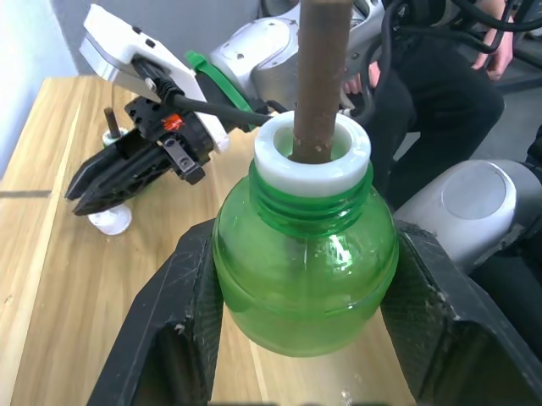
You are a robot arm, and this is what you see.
The spot at pixel column 59, row 242 vs the spot at pixel column 318, row 336: is the first one farther from the camera?
yes
What's the camera depth reading for the spot at pixel column 361, row 231, in mm? No need to be exact.
66 mm
how far away is the spot at pixel column 177, row 125 from the camera in this shot
I need it in mm. No need to be exact.
209 mm
Is the spot at pixel column 417, row 195 nearer the camera than the spot at pixel column 197, row 158 is?
no
Work out how far the spot at pixel column 361, row 231 is from the spot at pixel column 197, row 158. I need it in mm. No need to be exact.
173 mm
Along the viewing direction, how far away is the spot at pixel column 345, row 358, in mm? No need to be exact.
203 mm
How far off is the spot at pixel column 417, row 195 from the spot at pixel column 345, row 358, in mm? No need to be exact.
218 mm
